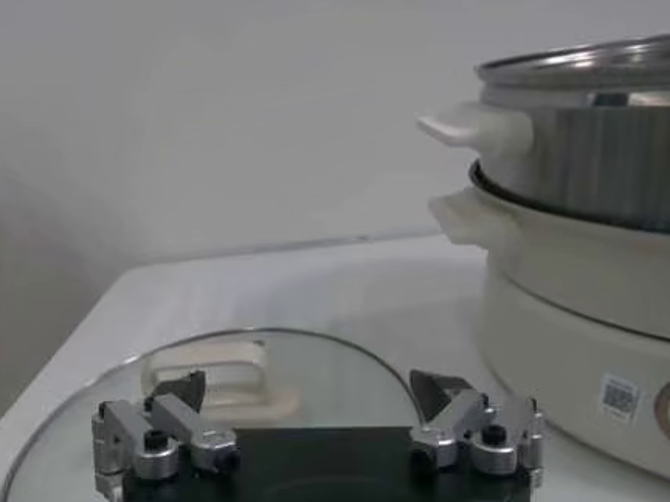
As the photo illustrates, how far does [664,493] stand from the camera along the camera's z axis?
0.944ft

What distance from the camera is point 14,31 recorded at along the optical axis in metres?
0.568

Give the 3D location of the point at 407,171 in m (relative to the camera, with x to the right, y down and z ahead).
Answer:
(0.090, -0.102, 0.669)

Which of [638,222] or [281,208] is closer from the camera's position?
[638,222]

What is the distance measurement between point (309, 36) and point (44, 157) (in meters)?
0.368

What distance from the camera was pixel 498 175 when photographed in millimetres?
331

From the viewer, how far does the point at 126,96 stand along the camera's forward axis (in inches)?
23.86

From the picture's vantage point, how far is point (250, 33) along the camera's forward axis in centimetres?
59.3

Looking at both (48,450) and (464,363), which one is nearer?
(48,450)

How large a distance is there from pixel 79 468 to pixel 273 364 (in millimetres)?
165

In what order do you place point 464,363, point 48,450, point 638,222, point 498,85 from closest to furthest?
point 638,222
point 498,85
point 48,450
point 464,363

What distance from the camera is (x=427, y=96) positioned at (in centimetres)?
63.8

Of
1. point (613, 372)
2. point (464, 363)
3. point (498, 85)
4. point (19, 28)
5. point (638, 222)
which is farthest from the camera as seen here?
point (19, 28)

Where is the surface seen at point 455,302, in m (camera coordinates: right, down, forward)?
(0.115, 0.051, 0.510)

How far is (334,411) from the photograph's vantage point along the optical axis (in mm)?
365

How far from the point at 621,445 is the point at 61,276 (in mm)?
670

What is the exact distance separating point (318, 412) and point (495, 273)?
157 mm

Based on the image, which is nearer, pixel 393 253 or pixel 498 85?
pixel 498 85

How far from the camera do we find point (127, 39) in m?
0.582

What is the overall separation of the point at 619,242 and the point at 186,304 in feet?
1.389

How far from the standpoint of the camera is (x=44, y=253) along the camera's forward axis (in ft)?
2.190

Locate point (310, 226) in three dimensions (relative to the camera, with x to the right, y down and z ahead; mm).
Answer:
(-34, -32, 686)

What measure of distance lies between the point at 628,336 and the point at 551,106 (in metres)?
0.125
